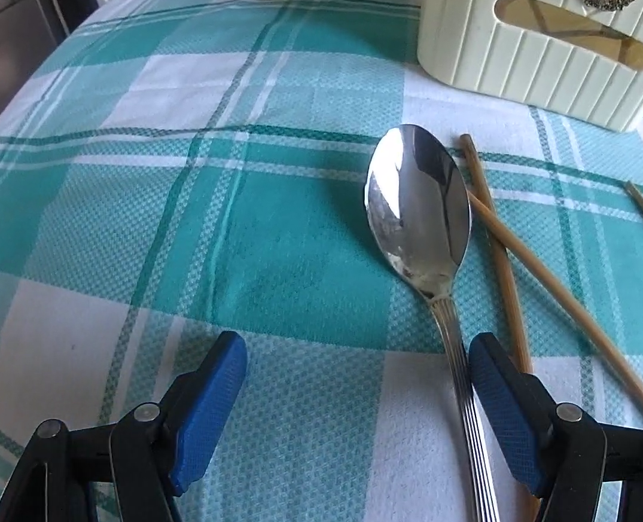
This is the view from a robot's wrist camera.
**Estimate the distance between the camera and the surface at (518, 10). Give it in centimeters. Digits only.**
13.0

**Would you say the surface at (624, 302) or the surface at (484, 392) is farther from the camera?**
surface at (624, 302)

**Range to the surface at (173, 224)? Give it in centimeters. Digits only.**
14.9

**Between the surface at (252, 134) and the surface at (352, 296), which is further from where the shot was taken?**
surface at (252, 134)

